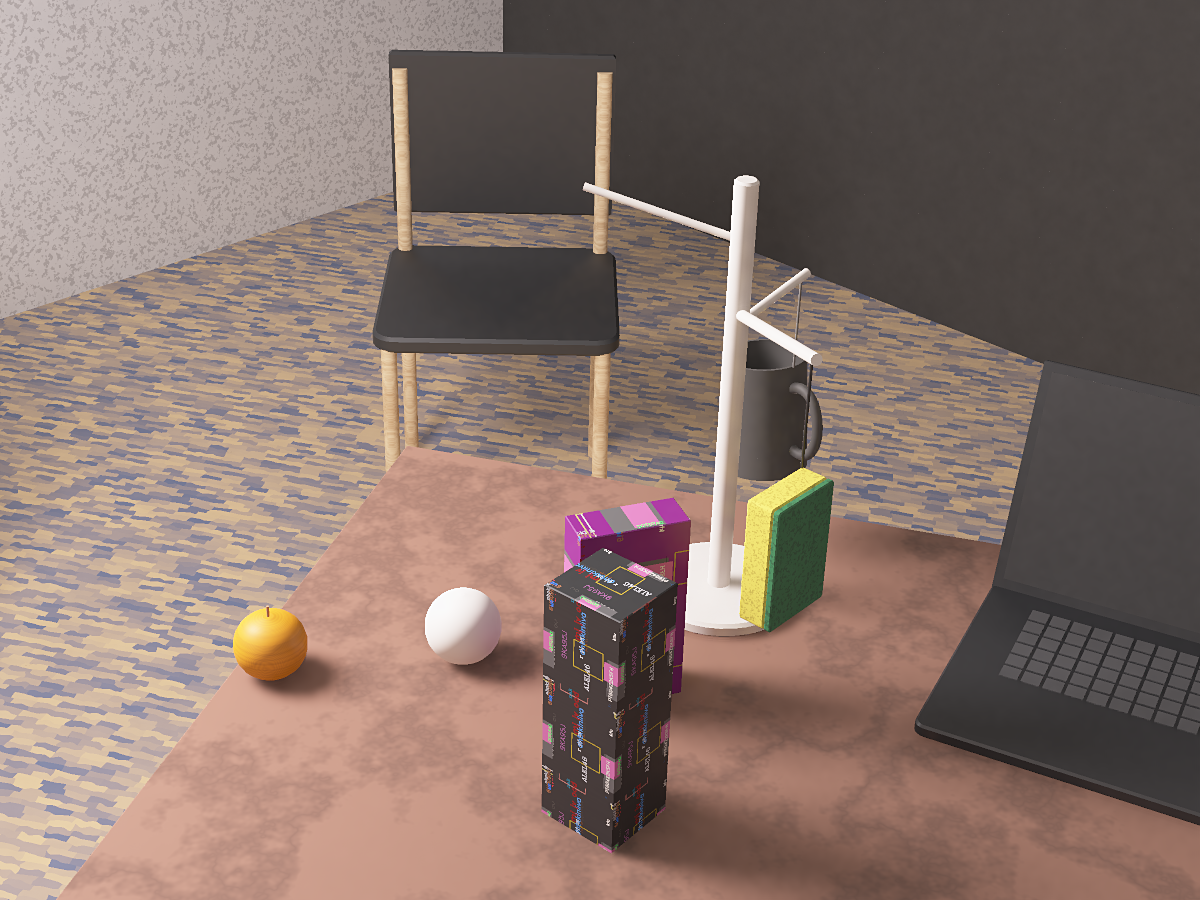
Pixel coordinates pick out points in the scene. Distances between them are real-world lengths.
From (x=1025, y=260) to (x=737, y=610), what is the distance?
265.5 centimetres

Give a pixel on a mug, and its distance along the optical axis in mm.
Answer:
(775, 413), 1623 mm

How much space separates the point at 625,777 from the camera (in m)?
1.326

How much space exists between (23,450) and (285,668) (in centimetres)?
235.5

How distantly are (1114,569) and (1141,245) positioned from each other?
7.869 ft

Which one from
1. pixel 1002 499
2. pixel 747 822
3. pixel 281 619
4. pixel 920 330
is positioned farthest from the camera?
pixel 920 330

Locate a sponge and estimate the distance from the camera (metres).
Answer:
(785,548), 1.383 metres

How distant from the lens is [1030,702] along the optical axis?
59.26 inches

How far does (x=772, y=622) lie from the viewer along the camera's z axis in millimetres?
1410

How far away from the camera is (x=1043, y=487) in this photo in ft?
5.338

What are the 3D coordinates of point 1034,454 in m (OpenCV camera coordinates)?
(0.398, 0.004, 1.627)

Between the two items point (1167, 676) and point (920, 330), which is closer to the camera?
point (1167, 676)

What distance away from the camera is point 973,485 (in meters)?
3.634

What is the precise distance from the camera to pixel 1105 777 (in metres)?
1.423

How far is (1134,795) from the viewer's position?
1.408 meters

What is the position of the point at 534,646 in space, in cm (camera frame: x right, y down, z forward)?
(-5.8, 17.4, 157.7)

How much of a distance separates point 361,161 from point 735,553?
10.975 feet

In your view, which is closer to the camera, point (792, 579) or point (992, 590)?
point (792, 579)

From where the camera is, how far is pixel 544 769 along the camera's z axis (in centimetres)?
136.4
